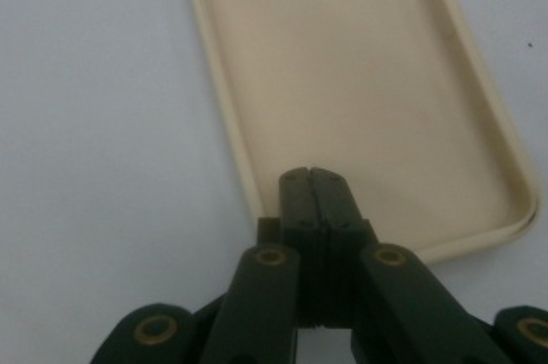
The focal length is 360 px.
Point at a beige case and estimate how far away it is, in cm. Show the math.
Location: (358, 94)
Edges: (230, 137), (484, 71)
Size in the image = √((484 - 230)² + (137 - 71)²) = 262 px
Physical size ≈ 9.0 cm
Distance from the camera = focal length × physical size / size in the image = 360 × 9.0 / 262 = 12.4 cm
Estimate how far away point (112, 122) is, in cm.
12.5
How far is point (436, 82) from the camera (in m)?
0.125
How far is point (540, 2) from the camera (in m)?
0.131
